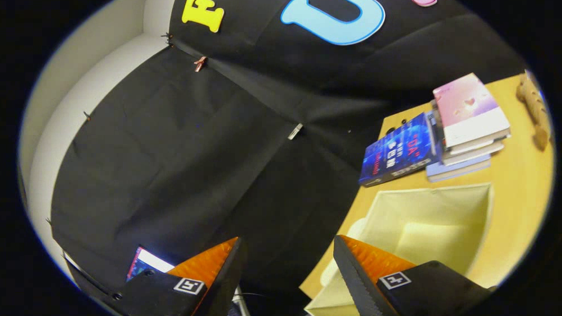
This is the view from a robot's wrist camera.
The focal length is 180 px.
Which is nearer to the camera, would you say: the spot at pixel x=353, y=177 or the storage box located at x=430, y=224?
The storage box located at x=430, y=224

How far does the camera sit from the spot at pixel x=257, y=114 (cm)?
97.7 cm

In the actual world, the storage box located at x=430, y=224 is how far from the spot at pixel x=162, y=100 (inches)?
51.6 in

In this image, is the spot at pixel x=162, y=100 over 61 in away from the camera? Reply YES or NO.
NO

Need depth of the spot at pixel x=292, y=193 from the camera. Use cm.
88.2 cm

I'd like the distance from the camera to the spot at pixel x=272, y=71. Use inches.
33.6 in

